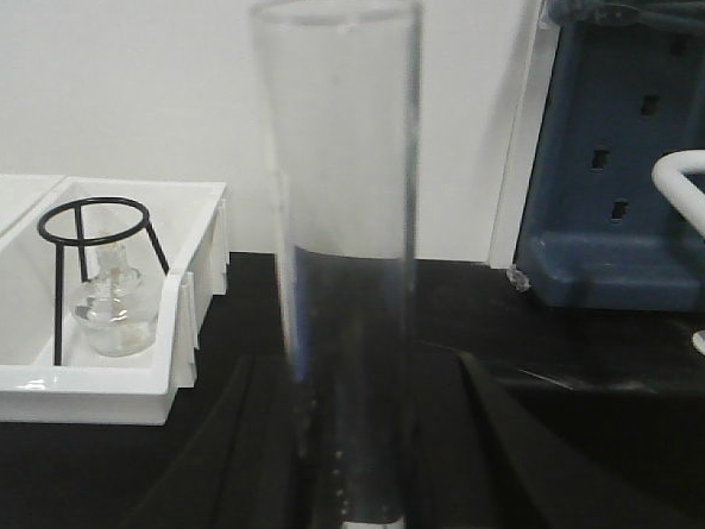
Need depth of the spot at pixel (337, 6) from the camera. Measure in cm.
Approx. 7.4 cm
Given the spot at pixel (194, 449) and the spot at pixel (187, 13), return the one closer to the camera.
The spot at pixel (194, 449)
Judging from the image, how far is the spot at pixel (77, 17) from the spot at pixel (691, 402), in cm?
Approx. 65.5 cm
